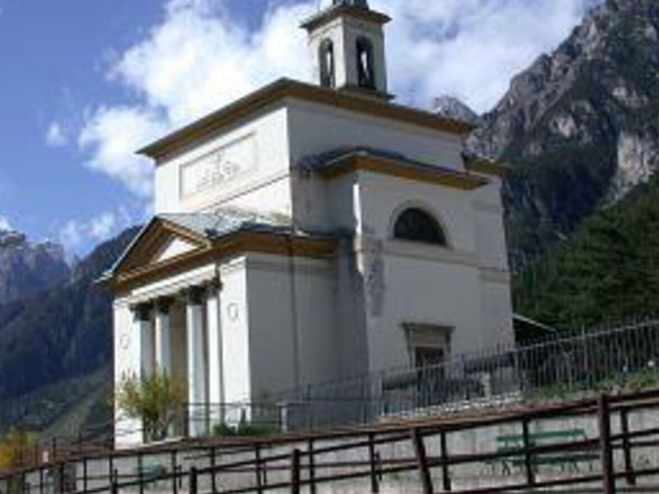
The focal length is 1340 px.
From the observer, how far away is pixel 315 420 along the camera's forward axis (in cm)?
3915

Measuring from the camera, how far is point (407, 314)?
43.4m

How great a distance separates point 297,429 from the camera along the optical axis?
36891 mm

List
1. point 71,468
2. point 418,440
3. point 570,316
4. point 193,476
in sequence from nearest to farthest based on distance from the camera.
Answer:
point 418,440, point 193,476, point 71,468, point 570,316

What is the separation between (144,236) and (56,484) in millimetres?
16494

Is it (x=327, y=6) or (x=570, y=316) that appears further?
(x=570, y=316)

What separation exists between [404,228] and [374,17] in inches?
400

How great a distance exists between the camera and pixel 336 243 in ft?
143

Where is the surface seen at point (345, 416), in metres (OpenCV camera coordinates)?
(0.48, 4.95, 39.29)

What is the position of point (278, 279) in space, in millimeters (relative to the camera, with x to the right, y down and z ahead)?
(-1623, 1043, 42493)

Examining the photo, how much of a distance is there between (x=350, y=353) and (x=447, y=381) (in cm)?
660

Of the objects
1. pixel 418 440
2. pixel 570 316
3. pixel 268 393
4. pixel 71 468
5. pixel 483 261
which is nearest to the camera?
pixel 418 440

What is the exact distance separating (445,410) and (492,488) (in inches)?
830

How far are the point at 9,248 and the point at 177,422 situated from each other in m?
9.80

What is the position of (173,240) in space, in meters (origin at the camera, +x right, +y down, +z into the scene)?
(-5.25, -0.22, 45.08)

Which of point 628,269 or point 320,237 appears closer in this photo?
point 320,237

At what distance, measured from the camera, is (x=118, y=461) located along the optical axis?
108 feet

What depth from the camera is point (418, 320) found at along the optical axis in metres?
43.7

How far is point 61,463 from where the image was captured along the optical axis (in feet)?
89.8

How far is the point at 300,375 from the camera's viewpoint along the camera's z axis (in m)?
42.3

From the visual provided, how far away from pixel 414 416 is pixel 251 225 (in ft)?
34.9

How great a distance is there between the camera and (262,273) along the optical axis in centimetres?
4208
